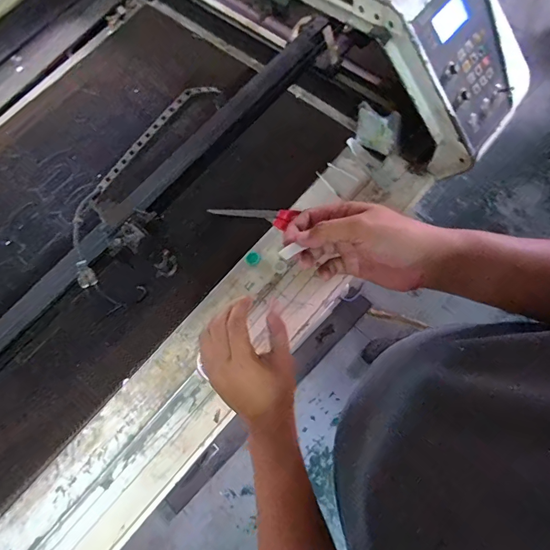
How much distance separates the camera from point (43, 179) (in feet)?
2.979

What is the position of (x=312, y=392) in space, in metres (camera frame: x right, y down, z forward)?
(0.152, 0.466, 1.520)

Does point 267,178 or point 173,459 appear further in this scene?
point 267,178

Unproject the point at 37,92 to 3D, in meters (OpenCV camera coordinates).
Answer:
(-0.636, -0.493, 1.076)

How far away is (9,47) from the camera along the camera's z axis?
3.483 ft

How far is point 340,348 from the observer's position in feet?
5.074

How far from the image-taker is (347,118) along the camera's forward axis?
834mm

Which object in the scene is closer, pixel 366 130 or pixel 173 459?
pixel 173 459

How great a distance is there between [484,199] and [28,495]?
1850 mm

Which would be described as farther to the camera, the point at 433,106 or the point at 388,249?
the point at 433,106

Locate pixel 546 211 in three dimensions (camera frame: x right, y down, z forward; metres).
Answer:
(1.228, -0.287, 1.667)

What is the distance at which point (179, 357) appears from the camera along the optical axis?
2.362ft

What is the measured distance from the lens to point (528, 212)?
1.673m

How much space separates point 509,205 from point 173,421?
1692 millimetres

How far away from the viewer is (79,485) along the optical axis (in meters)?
0.686

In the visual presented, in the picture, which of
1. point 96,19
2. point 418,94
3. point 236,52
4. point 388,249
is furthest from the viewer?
point 96,19

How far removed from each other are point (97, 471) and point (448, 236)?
689 millimetres

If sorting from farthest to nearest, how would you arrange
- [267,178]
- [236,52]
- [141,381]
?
[236,52], [267,178], [141,381]

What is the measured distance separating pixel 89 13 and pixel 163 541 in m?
1.733

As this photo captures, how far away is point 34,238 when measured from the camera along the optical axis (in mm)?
884

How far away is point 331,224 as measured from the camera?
372 millimetres

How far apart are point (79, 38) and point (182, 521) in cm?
162.1

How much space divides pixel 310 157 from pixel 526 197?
1387 mm
